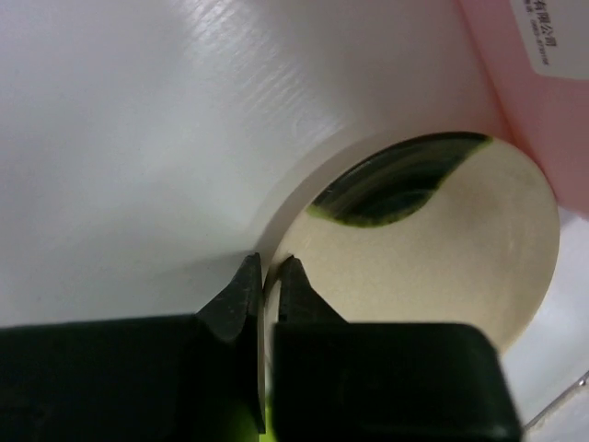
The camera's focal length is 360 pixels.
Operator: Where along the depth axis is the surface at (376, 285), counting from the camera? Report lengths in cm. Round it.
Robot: 18
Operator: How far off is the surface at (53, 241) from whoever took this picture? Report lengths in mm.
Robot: 117
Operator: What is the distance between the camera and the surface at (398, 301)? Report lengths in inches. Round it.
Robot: 7
